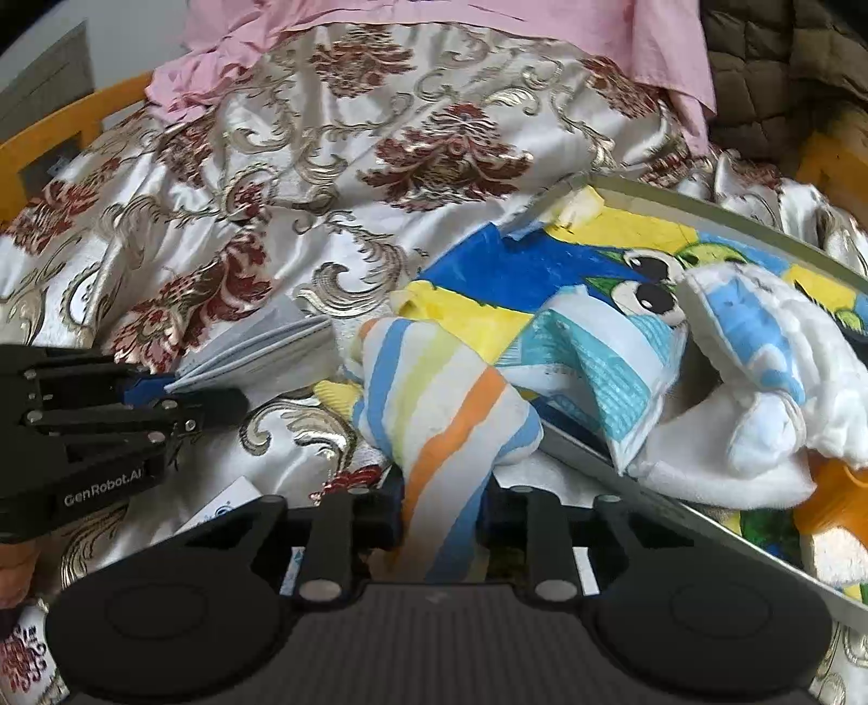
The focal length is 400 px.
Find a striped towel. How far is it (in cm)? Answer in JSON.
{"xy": [438, 410], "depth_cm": 12.7}
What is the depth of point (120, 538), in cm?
13.8
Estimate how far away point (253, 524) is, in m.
0.077
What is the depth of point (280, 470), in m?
0.176
